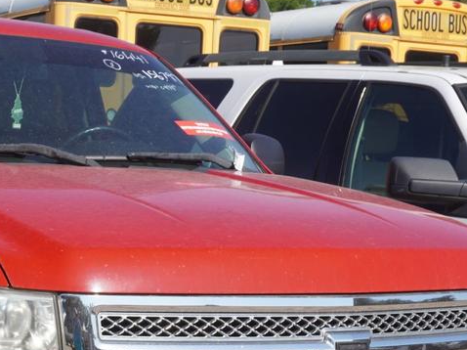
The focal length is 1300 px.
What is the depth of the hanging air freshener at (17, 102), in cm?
432.0
